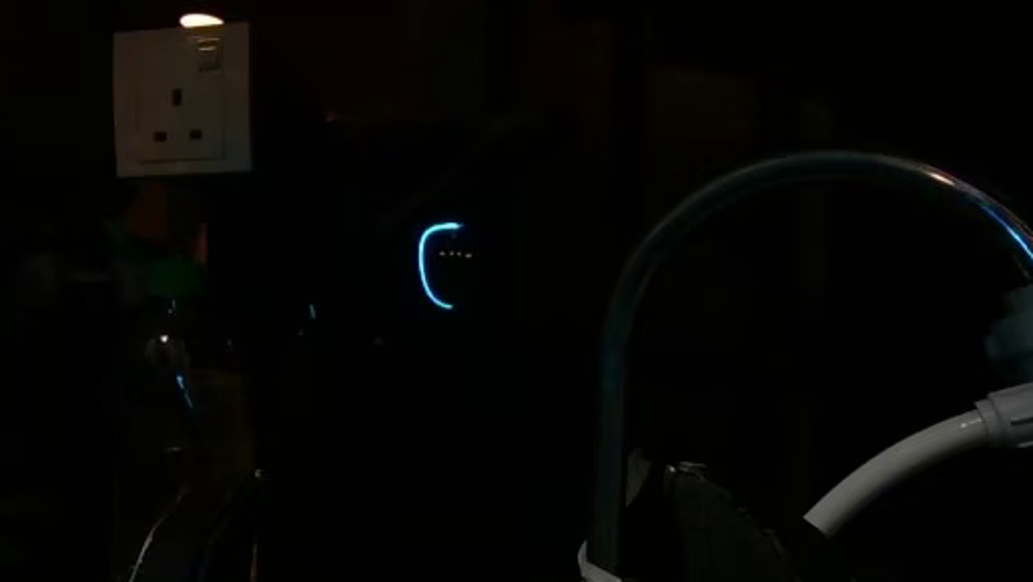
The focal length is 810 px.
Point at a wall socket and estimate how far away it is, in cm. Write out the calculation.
Location: (181, 81)
Opposite edges: (179, 29), (182, 174)
Size in pixels = √((182 − 179)² + (174 − 29)²) = 145 px
Real size ≈ 8.0 cm
Depth = focal length × real size / size in pixels = 810 × 8.0 / 145 = 44.7 cm
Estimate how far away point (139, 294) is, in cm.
39.5
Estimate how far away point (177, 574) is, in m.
0.079
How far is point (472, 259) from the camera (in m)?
0.431
